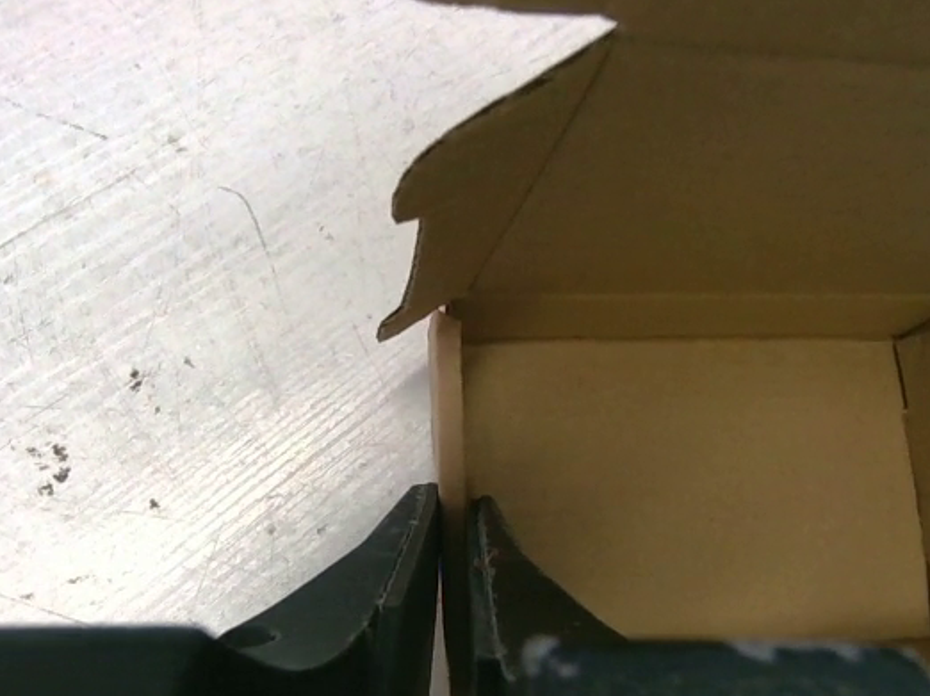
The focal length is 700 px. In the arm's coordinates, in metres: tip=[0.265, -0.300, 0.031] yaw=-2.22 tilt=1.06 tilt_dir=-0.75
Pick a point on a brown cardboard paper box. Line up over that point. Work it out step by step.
Brown cardboard paper box: pixel (701, 250)
Where the gripper would land: (446, 511)
Gap right in the picture ≈ 0.037 m
Gap up in the picture ≈ 0.043 m
Picture right, in the arm's axes = (cos(yaw), sin(yaw)) = (cos(-2.22), sin(-2.22)) = (-0.605, -0.797)
Picture up, in the arm's axes = (-sin(yaw), cos(yaw)) = (0.797, -0.605)
Move = gap right * picture right + gap up * picture up = 0.037 * (-0.605, -0.797) + 0.043 * (0.797, -0.605) = (0.012, -0.056) m
New position = tip + move = (0.265, -0.300) + (0.012, -0.056) = (0.277, -0.356) m
Distance to move = sqrt(0.012^2 + (-0.056)^2) = 0.057 m
Lined up before the move (within 0.02 m)? 0.057 >= 0.02, so no
